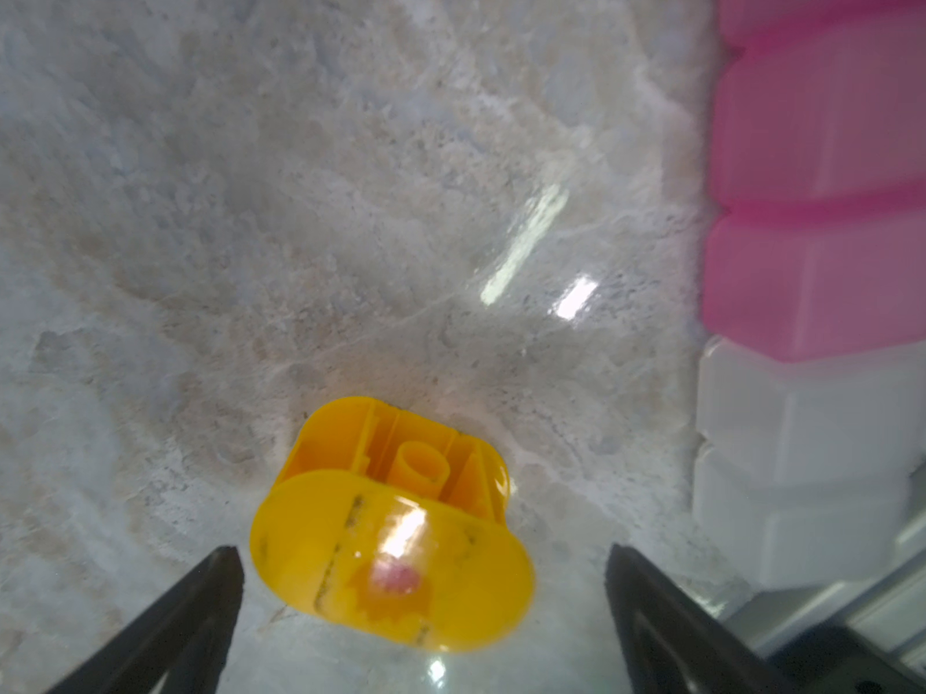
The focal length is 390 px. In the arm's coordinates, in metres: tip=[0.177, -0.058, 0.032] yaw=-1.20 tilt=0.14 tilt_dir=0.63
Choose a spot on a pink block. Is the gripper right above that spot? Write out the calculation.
Pink block: pixel (826, 280)
Going straight down, the gripper lands at: (422, 569)
Gap right in the picture ≈ 0.075 m
Gap up in the picture ≈ 0.066 m
Picture right, in the arm's axes = (cos(yaw), sin(yaw)) = (cos(-1.20), sin(-1.20)) = (0.362, -0.932)
Picture up, in the arm's axes = (-sin(yaw), cos(yaw)) = (0.932, 0.362)
Move = gap right × picture right + gap up × picture up = 0.075 × (0.362, -0.932) + 0.066 × (0.932, 0.362) = (0.089, -0.046) m
Goal = tip + move = (0.177, -0.058) + (0.089, -0.046) = (0.266, -0.104) m
Length of the move = √(0.089² + (-0.046)²) = 0.100 m
Lined up (within 0.02 m)? 0.100 ≥ 0.02, so no
